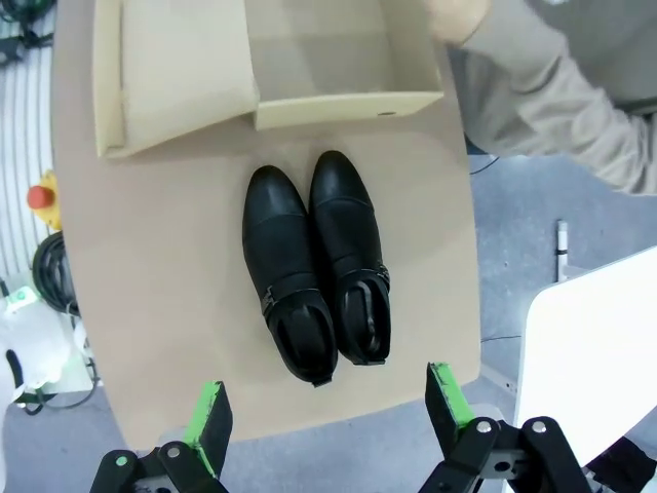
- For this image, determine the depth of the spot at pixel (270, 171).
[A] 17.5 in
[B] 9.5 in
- A
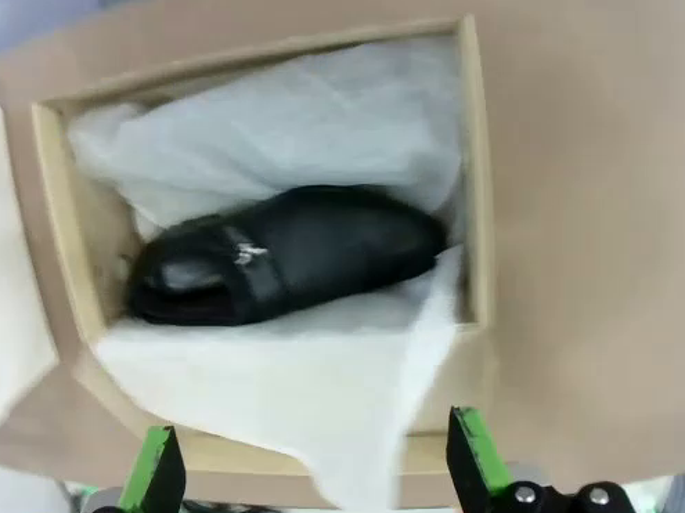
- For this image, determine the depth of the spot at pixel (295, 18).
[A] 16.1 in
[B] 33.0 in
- A
